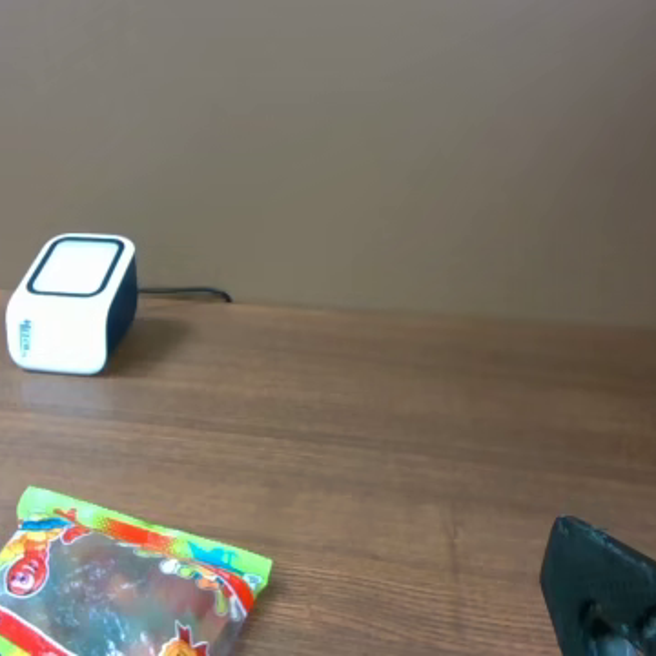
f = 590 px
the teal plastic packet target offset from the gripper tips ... Left by 6.8 cm, down by 13.7 cm and forward by 11.4 cm.
